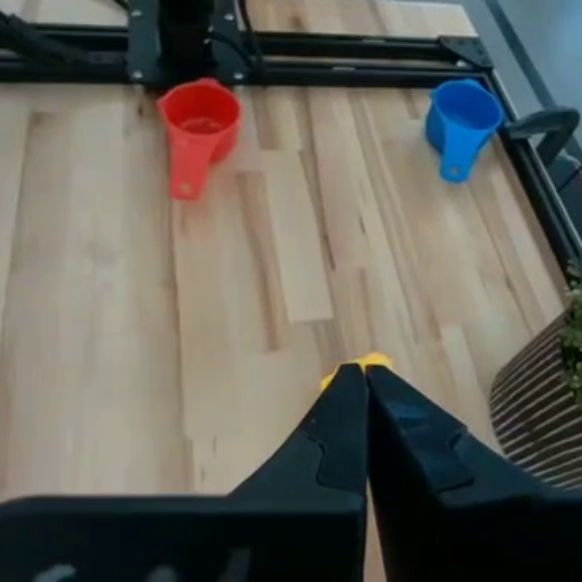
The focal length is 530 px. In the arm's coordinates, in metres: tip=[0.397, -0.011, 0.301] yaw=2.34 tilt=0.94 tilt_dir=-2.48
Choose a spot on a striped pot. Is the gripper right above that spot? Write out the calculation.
Striped pot: at (553, 442)
Going straight down, the gripper lands at: (269, 557)
Offset right in the image ≈ 0.195 m
Offset up in the image ≈ 0.072 m
Image right, in the arm's axes = (cos(yaw), sin(yaw)) = (cos(2.34), sin(2.34)) = (-0.696, 0.718)
Image up, in the arm's axes = (-sin(yaw), cos(yaw)) = (-0.718, -0.696)
Move = offset right × image right + offset up × image up = 0.195 × (-0.696, 0.718) + 0.072 × (-0.718, -0.696) = (-0.187, 0.090) m
Target = tip + move = (0.397, -0.011) + (-0.187, 0.090) = (0.210, 0.079) m
Length of the move = √((-0.187)² + 0.090²) = 0.208 m
Lined up (within 0.02 m)? 0.208 ≥ 0.02, so no
